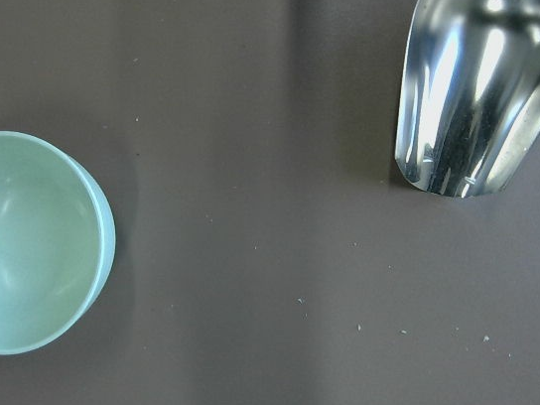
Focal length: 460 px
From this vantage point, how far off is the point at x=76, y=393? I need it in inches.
13.3 in, roughly.
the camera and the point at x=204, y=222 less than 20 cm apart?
no
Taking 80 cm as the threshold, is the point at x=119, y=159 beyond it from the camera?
no
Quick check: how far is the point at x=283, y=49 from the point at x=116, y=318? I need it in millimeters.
Just about 225 mm.
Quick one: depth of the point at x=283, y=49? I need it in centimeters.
Maybe 31.5 cm.
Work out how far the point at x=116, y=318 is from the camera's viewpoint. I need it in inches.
Close to 13.1 in.
